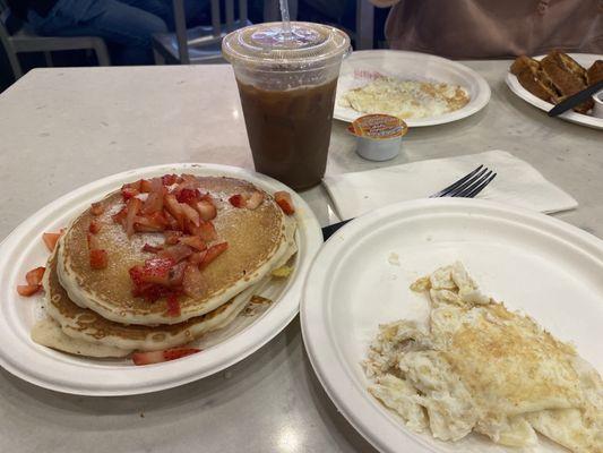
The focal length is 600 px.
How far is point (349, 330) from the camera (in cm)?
36.1
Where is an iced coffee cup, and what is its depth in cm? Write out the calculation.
Pixel: (287, 95)
Edges: (282, 23), (294, 188)
Apparent size = sqrt((294 - 282)**2 + (188 - 23)**2) = 165 px
Actual size ~ 11.9 cm
Distance = focal length * actual size / apparent size = 600 * 11.9 / 165 = 43.3 cm
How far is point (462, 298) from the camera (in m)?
0.37
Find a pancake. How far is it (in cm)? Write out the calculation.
Pixel: (220, 276)
Edges: (61, 281), (294, 231)
Apparent size = sqrt((294 - 61)**2 + (281 - 231)**2) = 238 px
Actual size ~ 14.9 cm
Distance = focal length * actual size / apparent size = 600 * 14.9 / 238 = 37.6 cm
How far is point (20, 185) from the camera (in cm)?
49.8
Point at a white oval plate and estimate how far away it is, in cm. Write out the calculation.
Pixel: (410, 71)
Edges: (341, 73), (489, 88)
Apparent size = sqrt((489 - 341)**2 + (88 - 73)**2) = 149 px
Actual size ~ 16.4 cm
Distance = focal length * actual size / apparent size = 600 * 16.4 / 149 = 66.0 cm
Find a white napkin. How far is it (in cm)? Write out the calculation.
Pixel: (442, 176)
Edges: (325, 185), (567, 194)
Apparent size = sqrt((567 - 325)**2 + (194 - 185)**2) = 242 px
Actual size ~ 19.2 cm
Distance = focal length * actual size / apparent size = 600 * 19.2 / 242 = 47.6 cm
